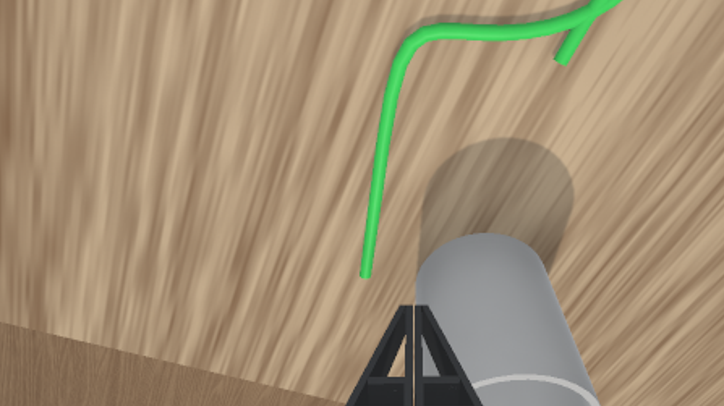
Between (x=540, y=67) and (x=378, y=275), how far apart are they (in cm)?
14.0

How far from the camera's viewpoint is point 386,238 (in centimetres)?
24.4

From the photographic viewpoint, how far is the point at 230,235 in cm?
25.0

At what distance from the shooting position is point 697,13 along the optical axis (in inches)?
6.65

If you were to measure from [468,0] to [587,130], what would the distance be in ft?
0.271

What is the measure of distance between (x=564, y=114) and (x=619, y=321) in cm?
14.7

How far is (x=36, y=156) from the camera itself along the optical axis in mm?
234

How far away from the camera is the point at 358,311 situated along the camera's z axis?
27.3cm

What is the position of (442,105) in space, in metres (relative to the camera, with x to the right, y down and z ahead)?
(0.037, -0.044, 0.201)

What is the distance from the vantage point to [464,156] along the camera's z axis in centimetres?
21.4

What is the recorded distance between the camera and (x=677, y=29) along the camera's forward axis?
0.567 feet

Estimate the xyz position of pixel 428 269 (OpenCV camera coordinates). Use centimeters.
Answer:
(3.6, 3.5, 24.0)

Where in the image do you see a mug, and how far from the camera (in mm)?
[512, 342], 175 mm

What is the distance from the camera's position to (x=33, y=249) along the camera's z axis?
26.5 cm

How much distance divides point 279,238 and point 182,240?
5.1 cm
